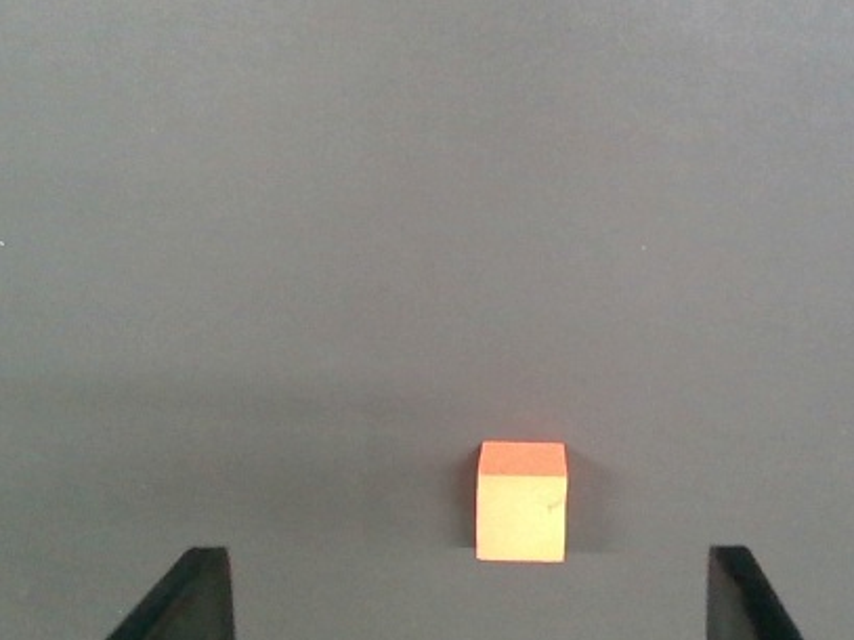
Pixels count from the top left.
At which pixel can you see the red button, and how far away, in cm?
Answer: not in this picture
